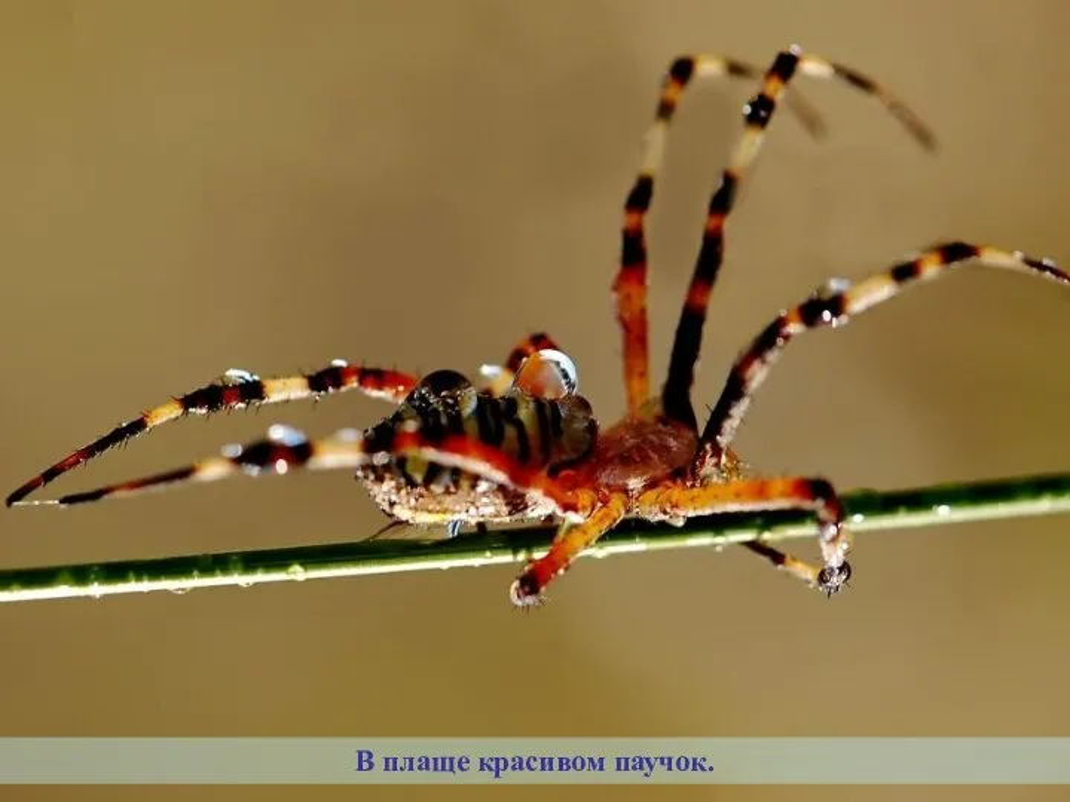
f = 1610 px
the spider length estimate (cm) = 4.2
